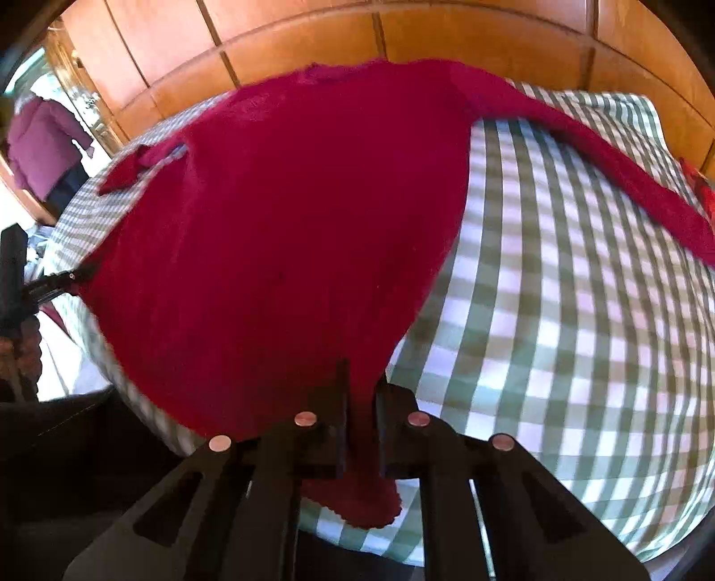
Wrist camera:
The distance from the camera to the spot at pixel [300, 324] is seventeen centimetres.
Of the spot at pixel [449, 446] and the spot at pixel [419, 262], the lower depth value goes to the spot at pixel [449, 446].
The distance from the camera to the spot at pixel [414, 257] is eighteen centimetres.
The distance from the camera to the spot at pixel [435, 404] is fifteen centimetres.
